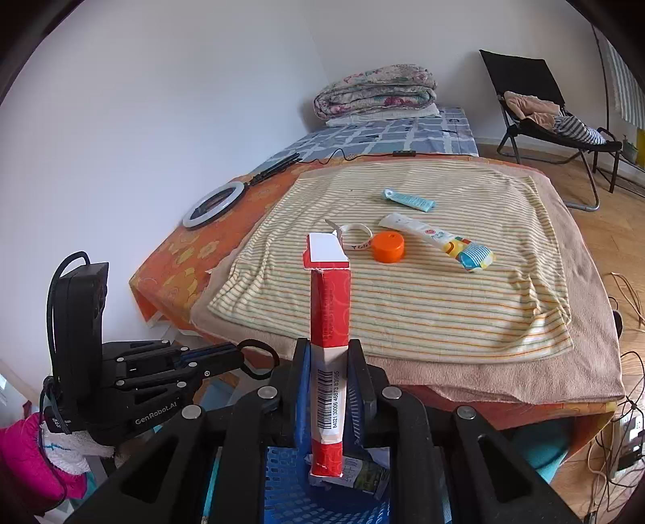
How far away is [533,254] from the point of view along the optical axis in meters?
0.255

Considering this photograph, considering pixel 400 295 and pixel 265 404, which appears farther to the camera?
pixel 400 295

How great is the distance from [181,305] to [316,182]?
0.432 metres

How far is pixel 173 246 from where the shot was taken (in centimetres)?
69.2

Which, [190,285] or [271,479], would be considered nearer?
[271,479]

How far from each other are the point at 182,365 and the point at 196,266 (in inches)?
16.10

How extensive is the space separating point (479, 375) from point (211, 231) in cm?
68.8

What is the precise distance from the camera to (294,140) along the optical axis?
4.361 ft

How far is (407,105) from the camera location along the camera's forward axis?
1.074 meters

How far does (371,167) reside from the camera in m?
0.561

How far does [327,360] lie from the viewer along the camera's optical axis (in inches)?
4.12

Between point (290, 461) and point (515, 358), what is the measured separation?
0.404 metres

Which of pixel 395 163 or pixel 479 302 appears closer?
pixel 479 302

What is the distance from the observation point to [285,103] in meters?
1.194

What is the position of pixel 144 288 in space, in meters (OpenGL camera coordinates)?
(-0.521, -0.025, -0.579)

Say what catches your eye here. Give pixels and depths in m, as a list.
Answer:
- flat red medicine carton (329, 306): 0.102 m

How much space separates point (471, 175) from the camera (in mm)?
429

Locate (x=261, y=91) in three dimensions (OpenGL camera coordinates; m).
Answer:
(-0.340, 1.007, -1.013)
